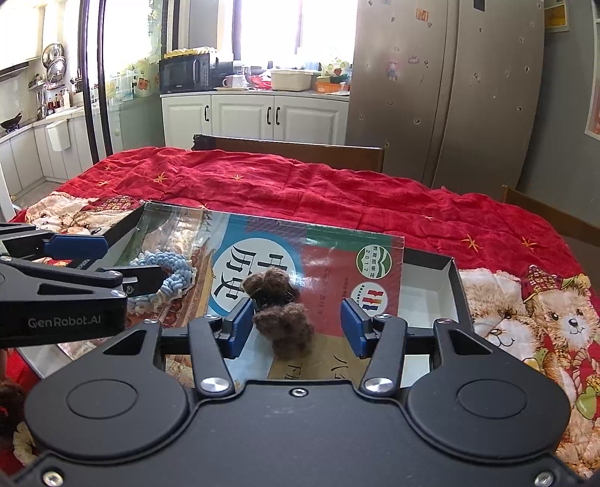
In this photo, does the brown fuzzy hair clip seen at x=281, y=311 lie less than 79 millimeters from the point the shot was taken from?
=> No.
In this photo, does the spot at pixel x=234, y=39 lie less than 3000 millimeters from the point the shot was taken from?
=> Yes.
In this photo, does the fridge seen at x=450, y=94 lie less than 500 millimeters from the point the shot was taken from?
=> No.
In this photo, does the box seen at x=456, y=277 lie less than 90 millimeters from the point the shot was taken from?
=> No.
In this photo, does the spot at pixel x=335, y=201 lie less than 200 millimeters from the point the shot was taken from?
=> No.
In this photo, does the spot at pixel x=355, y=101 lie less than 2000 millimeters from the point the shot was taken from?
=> Yes.
